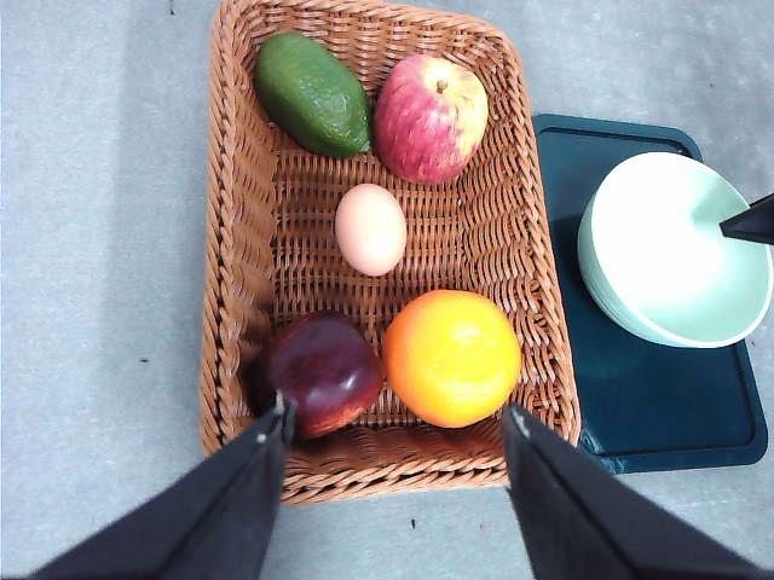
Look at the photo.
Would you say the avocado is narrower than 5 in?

Yep

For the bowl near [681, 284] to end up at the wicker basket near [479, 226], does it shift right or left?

left

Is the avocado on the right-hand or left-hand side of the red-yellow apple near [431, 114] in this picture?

left

